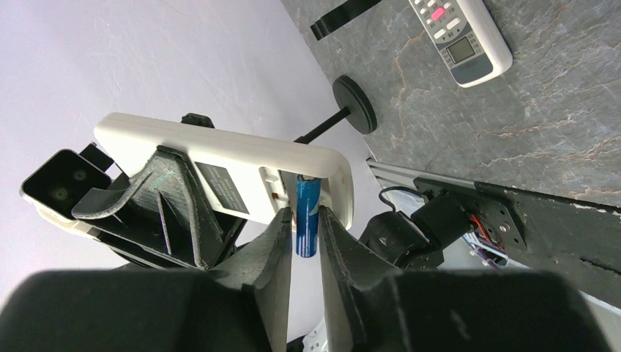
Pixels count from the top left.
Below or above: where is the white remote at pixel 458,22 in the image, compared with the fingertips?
The white remote at pixel 458,22 appears above the fingertips in the image.

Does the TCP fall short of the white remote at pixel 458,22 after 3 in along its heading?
Yes

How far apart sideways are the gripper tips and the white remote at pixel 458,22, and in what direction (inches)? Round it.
Maybe 4 in to the right.

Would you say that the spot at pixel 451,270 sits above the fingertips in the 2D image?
No.

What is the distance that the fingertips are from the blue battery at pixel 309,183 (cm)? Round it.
About 3 cm.

